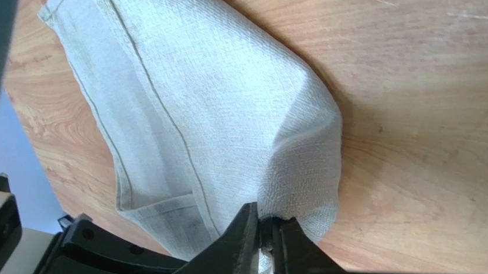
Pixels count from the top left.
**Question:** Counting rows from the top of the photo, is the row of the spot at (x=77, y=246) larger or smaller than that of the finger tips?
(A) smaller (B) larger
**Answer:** (B) larger

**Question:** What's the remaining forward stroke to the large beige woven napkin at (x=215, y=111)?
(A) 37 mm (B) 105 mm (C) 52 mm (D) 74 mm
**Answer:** (D) 74 mm

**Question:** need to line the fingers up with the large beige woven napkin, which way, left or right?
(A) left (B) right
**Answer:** (A) left

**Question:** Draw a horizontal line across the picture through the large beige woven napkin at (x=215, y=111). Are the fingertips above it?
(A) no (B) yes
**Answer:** (A) no

